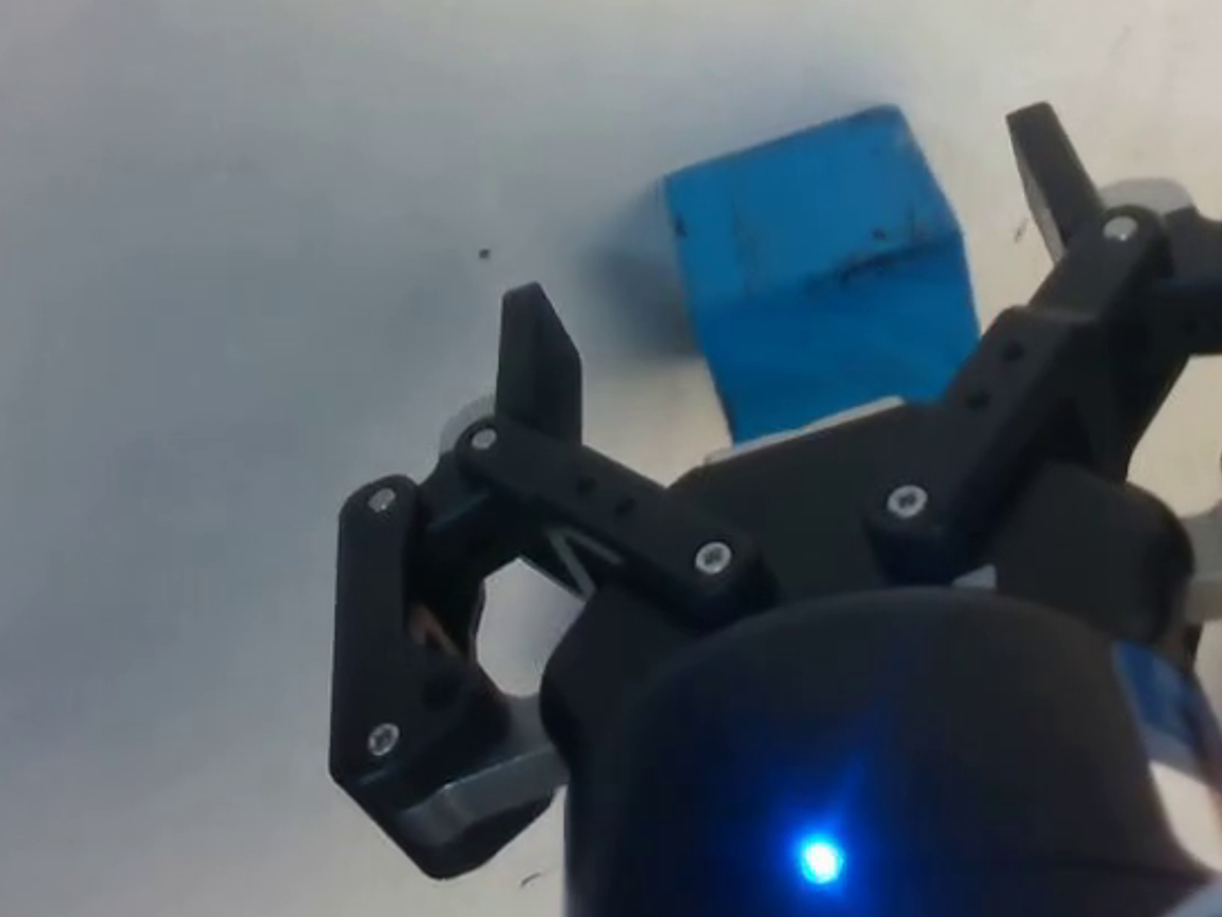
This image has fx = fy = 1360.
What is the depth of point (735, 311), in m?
0.24
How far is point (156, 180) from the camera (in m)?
0.28
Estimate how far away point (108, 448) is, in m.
0.32
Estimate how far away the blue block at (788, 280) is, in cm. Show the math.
Actual span ~ 4.9 cm
Edge pixels: (686, 306), (960, 237)
Span in the image = sqrt((960 - 686)**2 + (306 - 237)**2) = 283 px
Distance from the camera = focal length * actual span / span in the image = 1360 * 4.9 / 283 = 23.5 cm
